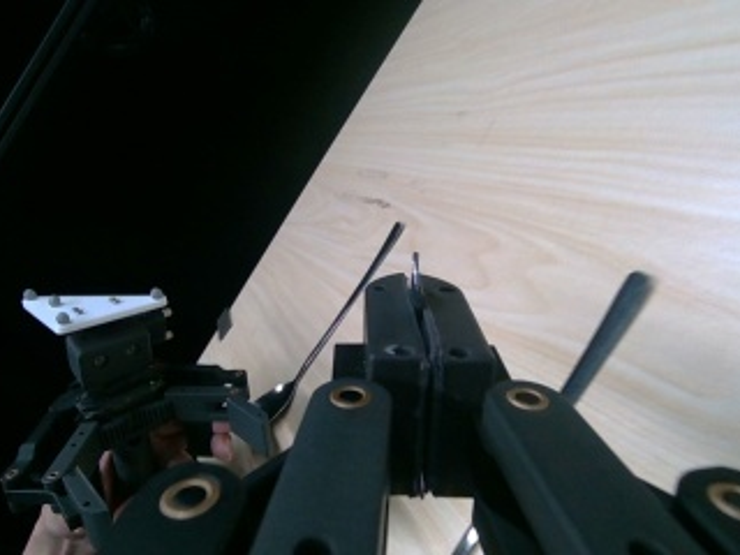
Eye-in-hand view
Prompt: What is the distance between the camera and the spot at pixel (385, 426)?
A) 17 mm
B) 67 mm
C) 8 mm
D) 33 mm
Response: B)

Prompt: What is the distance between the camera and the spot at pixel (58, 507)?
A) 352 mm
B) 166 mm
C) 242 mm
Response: C)

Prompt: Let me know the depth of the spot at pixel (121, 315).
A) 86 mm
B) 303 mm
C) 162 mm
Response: B)

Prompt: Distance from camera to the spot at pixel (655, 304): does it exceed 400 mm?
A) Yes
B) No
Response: B)

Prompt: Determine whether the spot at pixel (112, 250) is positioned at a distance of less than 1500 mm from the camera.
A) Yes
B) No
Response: A)

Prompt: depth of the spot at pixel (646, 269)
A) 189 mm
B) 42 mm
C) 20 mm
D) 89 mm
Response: A)

